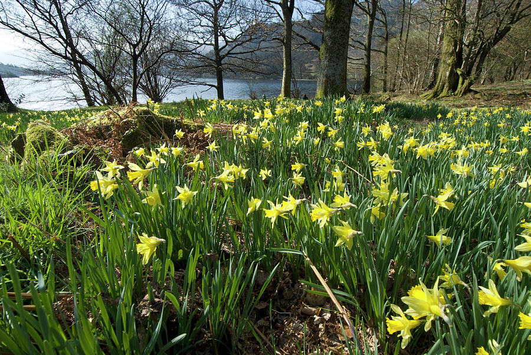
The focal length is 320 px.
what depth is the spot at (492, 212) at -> 4.1 feet.
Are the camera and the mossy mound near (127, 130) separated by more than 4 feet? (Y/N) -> Y.
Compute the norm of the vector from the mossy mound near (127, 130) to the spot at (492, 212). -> 7.3 feet.
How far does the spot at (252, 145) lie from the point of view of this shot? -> 6.2 feet.
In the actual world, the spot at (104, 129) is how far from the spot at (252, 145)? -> 4.1 feet.
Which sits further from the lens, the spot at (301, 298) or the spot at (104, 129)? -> The spot at (104, 129).
